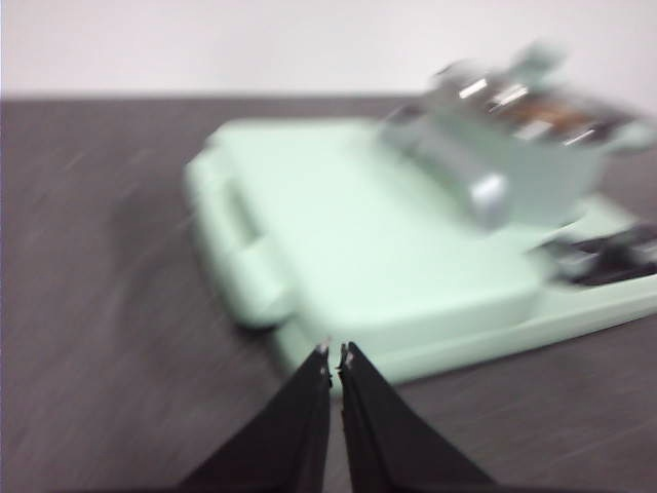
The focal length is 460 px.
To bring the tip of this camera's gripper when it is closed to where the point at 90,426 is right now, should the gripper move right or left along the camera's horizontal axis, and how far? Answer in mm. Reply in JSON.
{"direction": "left", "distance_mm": 139}

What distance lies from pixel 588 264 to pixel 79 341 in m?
0.360

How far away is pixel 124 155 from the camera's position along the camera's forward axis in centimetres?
51.4

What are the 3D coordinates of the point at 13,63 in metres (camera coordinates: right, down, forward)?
(-0.399, -0.228, 0.576)

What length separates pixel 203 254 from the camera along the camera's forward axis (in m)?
0.391

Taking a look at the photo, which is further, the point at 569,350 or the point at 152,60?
the point at 152,60

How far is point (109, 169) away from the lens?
1.593 ft

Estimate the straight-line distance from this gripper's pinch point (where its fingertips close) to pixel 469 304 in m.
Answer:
0.160

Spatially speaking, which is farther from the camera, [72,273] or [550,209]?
[550,209]

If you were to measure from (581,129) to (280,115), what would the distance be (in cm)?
42.2

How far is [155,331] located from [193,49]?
0.477 metres

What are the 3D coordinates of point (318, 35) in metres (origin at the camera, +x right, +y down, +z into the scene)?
(-0.027, -0.324, 0.718)

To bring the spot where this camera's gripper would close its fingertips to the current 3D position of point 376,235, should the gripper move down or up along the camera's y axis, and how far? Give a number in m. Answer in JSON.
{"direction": "up", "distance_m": 0.037}

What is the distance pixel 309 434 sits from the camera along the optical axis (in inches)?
3.39

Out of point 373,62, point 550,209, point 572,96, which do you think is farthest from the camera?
point 373,62

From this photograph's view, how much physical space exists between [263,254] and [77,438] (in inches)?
5.61

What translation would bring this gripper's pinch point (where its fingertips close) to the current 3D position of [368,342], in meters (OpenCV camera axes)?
(0.016, 0.021, 0.126)

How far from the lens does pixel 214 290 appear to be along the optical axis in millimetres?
364

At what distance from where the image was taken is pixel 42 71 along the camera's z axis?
596 mm

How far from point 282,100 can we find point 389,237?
0.486 meters

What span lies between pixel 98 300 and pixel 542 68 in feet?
1.271

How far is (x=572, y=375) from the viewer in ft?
1.123

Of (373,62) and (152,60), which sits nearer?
(152,60)

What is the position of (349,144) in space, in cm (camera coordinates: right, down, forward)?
(1.2, -9.0, 40.8)

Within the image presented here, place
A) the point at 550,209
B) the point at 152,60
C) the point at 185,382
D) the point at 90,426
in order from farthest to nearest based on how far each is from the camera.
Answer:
the point at 152,60, the point at 550,209, the point at 185,382, the point at 90,426

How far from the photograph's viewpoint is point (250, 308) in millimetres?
260

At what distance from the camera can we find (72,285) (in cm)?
34.9
